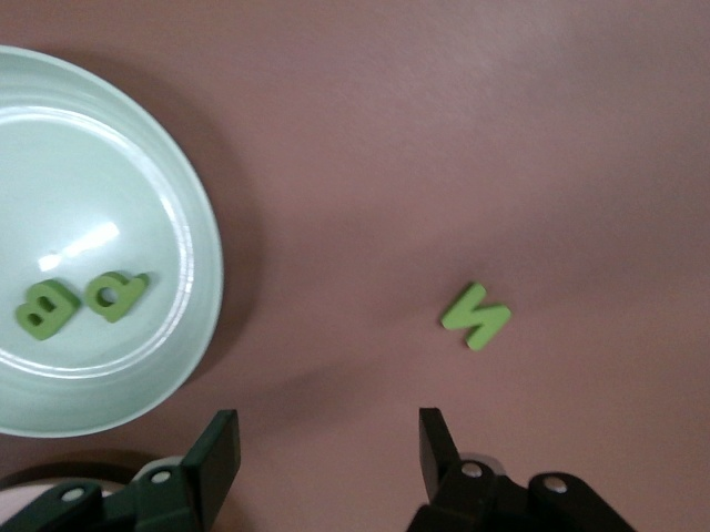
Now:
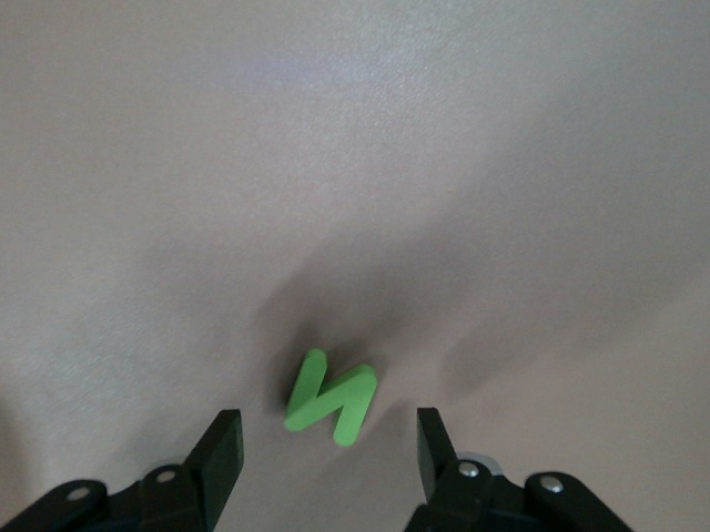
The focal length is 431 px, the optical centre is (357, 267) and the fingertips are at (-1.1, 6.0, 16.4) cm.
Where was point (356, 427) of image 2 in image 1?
[485, 340]
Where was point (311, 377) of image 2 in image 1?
[471, 296]
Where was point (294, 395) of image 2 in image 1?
[456, 305]
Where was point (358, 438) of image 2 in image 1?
[484, 348]
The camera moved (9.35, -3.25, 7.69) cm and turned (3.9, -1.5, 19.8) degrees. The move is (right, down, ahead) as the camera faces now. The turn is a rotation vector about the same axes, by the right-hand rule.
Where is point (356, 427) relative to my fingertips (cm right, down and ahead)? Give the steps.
In image 1: (485, 340)
Lens distortion: small
Without the rotation = (485, 340) rotated by (-3.9, 1.5, -19.8) degrees = (521, 320)
Parallax in x = 521 - 356 = 165 px
Pixels from centre = 521 - 357 = 164 px
Depth = (focal length × move right - pixels from centre × move ahead) / parallax = (431 × 9.35 - 164 × 7.69) / 165 = (4029.85 - 1261.16) / 165 = 2768.69 / 165 = 16.8 cm
Right of the camera = (x - centre x) × depth / focal length = (356 - 357) × 16.8 / 431 = 0.0 cm
Down from the camera = (y - centre y) × depth / focal length = (427 - 267) × 16.8 / 431 = 6.2 cm
Offset = (right, down, depth) - fingertips = (0.0, 6.2, 16.8) - (-1.1, 6.0, 16.4) = (1.1, 0.2, 0.4) cm
Would the fingertips close on that exact spot? yes
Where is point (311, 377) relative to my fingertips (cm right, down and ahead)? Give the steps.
In image 1: (471, 296)
Lens distortion: small
Without the rotation = (471, 296) rotated by (-3.9, 1.5, -19.8) degrees = (492, 283)
Parallax in x = 492 - 311 = 181 px
Pixels from centre = 492 - 357 = 135 px
Depth = (focal length × move right - pixels from centre × move ahead) / parallax = (431 × 9.35 - 135 × 7.69) / 181 = (4029.85 - 1038.15) / 181 = 2991.7 / 181 = 16.5 cm
Right of the camera = (x - centre x) × depth / focal length = (311 - 357) × 16.5 / 431 = -1.8 cm
Down from the camera = (y - centre y) × depth / focal length = (377 - 267) × 16.5 / 431 = 4.2 cm
Offset = (right, down, depth) - fingertips = (-1.8, 4.2, 16.5) - (-1.1, 6.0, 16.4) = (-0.7, -1.8, 0.1) cm
Would the fingertips close on that exact spot? maybe
